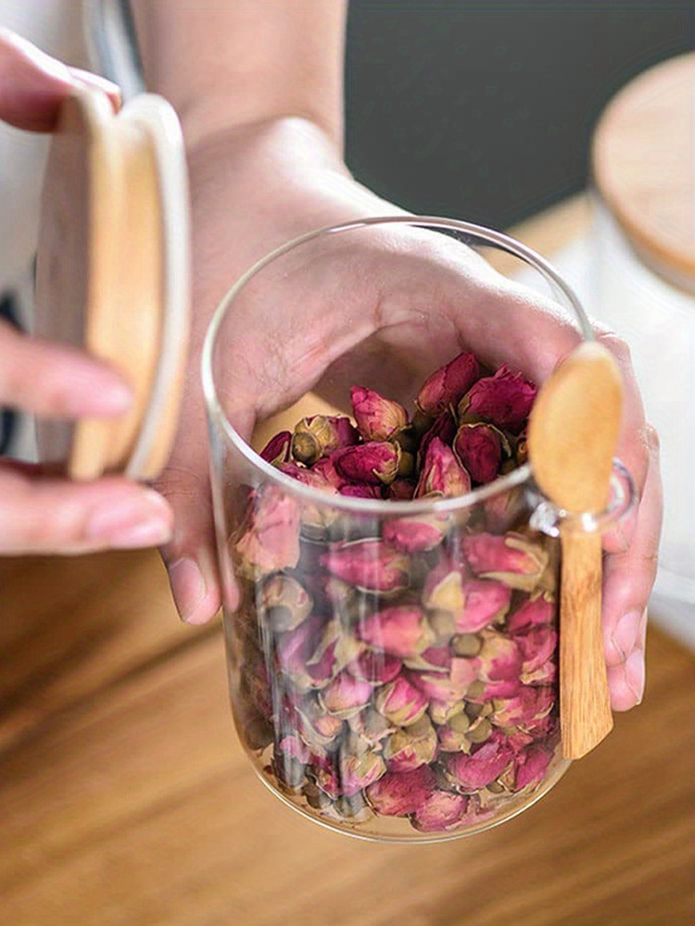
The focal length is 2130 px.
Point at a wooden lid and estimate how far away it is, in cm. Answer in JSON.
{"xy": [116, 274], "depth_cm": 48.2}
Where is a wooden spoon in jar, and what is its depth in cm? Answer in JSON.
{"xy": [580, 489], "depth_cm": 52.0}
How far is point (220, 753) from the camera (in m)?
0.77
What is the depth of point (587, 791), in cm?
74.9
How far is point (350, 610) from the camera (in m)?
0.53
